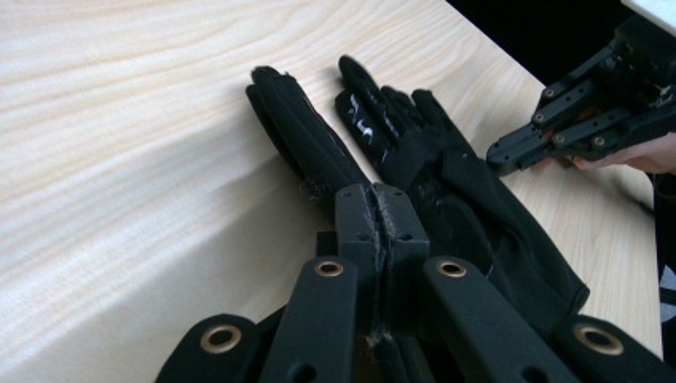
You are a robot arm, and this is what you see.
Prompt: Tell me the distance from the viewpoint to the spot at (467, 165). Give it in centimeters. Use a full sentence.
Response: The spot at (467, 165) lies at roughly 22.5 cm from the camera.

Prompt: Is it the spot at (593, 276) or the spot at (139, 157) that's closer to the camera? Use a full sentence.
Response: In this photo, of the spot at (593, 276) and the spot at (139, 157), the one closer to the camera is the spot at (139, 157).

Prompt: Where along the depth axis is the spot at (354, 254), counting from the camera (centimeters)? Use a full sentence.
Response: Looking through the camera, the spot at (354, 254) is about 8.1 cm away.

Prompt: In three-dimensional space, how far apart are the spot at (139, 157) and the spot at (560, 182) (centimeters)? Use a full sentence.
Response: The spot at (139, 157) and the spot at (560, 182) sit about 32.9 cm from each other.

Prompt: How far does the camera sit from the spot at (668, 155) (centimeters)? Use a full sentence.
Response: From the look of it, the spot at (668, 155) is 25.6 cm from the camera.

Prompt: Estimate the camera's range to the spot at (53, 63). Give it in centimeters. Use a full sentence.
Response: The spot at (53, 63) is at a depth of 16.5 cm.

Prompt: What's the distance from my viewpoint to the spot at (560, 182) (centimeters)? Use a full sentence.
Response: The depth of the spot at (560, 182) is 30.8 cm.

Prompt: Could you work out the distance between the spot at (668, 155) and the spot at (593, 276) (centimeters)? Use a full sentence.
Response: As the crow flies, the spot at (668, 155) to the spot at (593, 276) is 10.7 cm.

